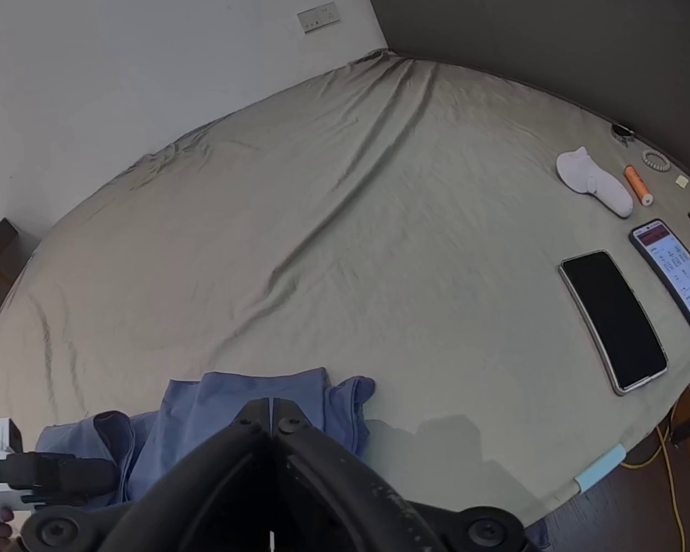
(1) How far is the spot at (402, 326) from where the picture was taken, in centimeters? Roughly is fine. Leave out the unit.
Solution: 31
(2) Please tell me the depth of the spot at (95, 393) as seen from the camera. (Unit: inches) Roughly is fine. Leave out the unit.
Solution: 13
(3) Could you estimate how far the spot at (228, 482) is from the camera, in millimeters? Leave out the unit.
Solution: 60
